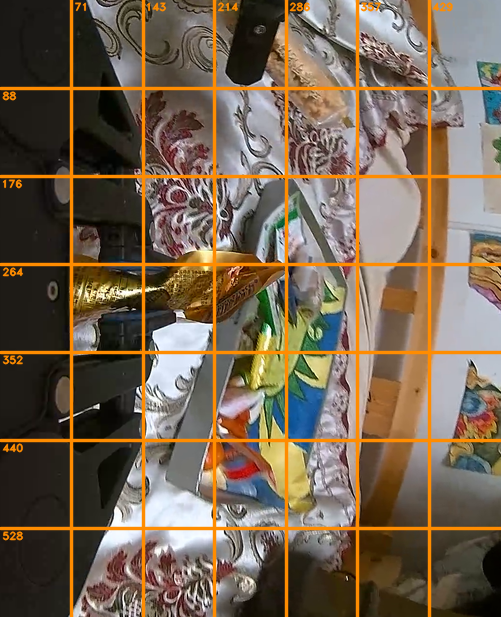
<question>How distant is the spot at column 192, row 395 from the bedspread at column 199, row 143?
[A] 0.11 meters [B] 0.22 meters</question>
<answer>[B]</answer>
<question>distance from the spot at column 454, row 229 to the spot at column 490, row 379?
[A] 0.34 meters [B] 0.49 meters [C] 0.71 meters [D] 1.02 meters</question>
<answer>[A]</answer>
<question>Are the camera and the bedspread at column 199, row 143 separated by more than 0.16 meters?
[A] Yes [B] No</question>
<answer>[A]</answer>
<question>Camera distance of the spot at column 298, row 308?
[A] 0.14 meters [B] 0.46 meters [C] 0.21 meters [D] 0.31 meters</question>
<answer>[B]</answer>
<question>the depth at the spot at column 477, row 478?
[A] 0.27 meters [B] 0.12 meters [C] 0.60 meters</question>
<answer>[C]</answer>
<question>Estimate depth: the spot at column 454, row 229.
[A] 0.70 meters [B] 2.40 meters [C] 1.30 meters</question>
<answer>[A]</answer>
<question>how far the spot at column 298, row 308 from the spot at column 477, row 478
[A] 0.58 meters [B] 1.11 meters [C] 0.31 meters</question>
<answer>[A]</answer>
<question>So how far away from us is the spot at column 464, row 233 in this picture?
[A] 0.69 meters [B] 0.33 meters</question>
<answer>[A]</answer>
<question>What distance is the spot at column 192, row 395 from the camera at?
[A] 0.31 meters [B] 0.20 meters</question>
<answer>[A]</answer>
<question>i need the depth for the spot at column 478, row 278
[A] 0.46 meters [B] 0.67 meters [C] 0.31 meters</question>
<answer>[B]</answer>
